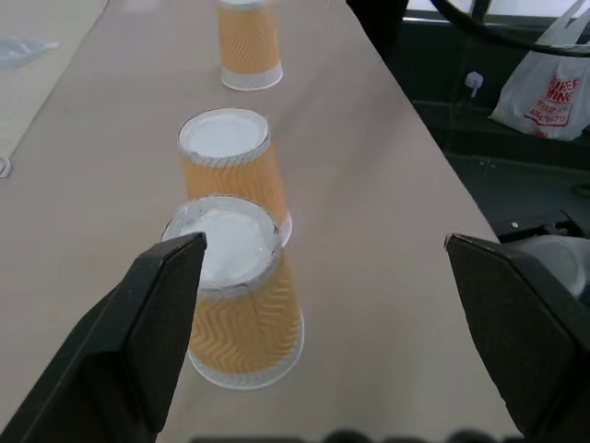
<question>Which is closer: the point at [364, 149], the point at [12, 95]?
1) the point at [364, 149]
2) the point at [12, 95]</question>
<answer>1</answer>
<question>Of the point at [25, 162] and the point at [479, 257], which lies nearer to the camera?
1) the point at [25, 162]
2) the point at [479, 257]</question>
<answer>2</answer>
<question>I need to know which is nearer the camera, the point at [391, 232] or the point at [286, 388].
1) the point at [391, 232]
2) the point at [286, 388]</question>
<answer>2</answer>
<question>Need depth of the point at [9, 363] from the camera.
1) 8.2 in
2) 12.6 in
3) 19.5 in
4) 5.3 in</question>
<answer>1</answer>
<question>Calculate the distance from the point at [364, 149] to the point at [12, 95].
1) 16.3 in
2) 11.1 in
3) 34.7 in
4) 23.7 in</question>
<answer>1</answer>
